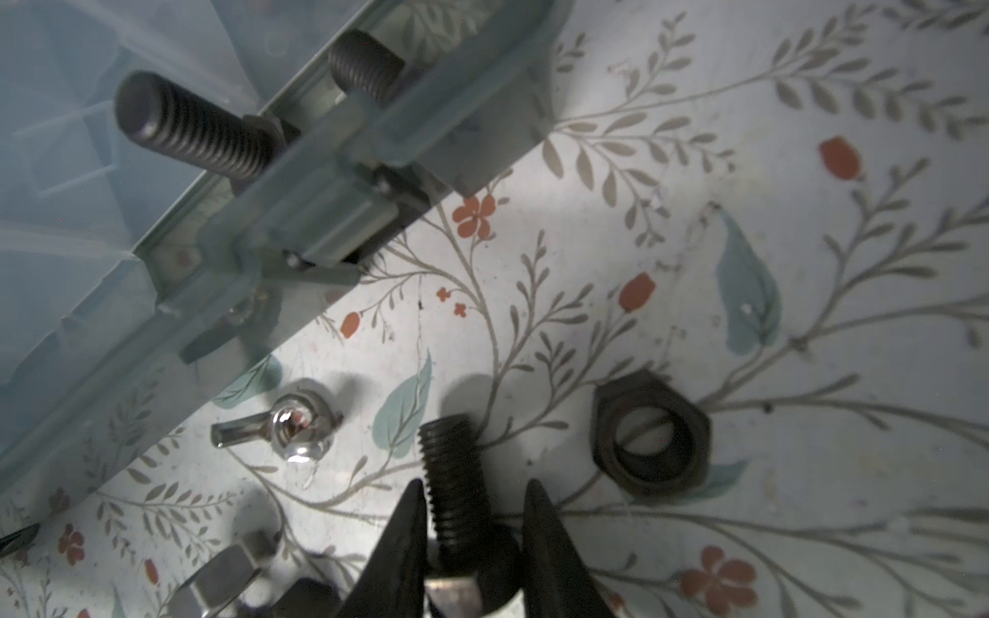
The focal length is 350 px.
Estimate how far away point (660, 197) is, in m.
0.087
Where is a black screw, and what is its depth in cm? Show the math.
Position in the image: (455, 475)
Opposite edges: (429, 495), (485, 486)
Span in the image = √((485 - 429)² + (495 - 486)²) = 57 px
Physical span ≈ 1.4 cm
Distance from the camera = focal length · physical span / span in the image = 350 · 1.4 / 57 = 8.6 cm
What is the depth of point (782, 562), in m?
0.081
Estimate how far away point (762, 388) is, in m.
0.082
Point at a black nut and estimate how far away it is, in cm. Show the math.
Position in the image: (661, 475)
Opposite edges: (614, 480), (680, 395)
Span in the image = √((680 - 614)² + (480 - 395)²) = 108 px
Physical span ≈ 2.4 cm
Distance from the camera = focal length · physical span / span in the image = 350 · 2.4 / 108 = 7.8 cm
